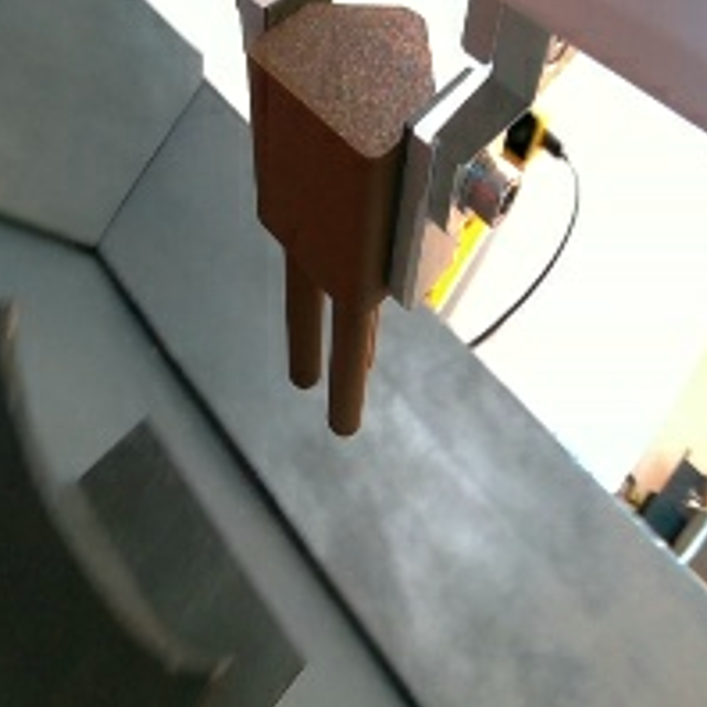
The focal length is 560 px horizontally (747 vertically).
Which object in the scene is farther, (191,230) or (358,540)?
(191,230)

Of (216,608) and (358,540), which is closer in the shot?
(216,608)

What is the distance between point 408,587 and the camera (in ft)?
1.231

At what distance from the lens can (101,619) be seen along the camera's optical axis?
15.3cm

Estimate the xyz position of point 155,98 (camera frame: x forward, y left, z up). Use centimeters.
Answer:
(53.4, 19.6, 19.0)

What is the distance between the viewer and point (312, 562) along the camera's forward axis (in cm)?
37.8

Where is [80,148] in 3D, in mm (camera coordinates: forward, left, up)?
(448, 230, 130)

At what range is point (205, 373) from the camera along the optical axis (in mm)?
424

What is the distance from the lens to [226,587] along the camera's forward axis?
0.248 m

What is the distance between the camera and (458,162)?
103mm

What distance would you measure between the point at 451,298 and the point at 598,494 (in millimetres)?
204

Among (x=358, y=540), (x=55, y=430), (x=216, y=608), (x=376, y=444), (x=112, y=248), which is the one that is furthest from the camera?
(x=112, y=248)

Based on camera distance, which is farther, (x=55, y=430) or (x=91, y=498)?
(x=55, y=430)

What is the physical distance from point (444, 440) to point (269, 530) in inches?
5.65

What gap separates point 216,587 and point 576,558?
0.272m

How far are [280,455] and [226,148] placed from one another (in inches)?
10.44

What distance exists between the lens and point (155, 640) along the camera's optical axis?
5.86 inches

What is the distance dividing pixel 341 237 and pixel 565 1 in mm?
60

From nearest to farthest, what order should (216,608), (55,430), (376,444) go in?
(216,608), (55,430), (376,444)

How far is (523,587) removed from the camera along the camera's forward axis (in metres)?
0.391

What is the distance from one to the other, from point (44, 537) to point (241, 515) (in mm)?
203

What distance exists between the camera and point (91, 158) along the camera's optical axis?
458mm

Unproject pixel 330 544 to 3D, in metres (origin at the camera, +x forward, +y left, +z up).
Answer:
(0.378, 0.016, -0.095)
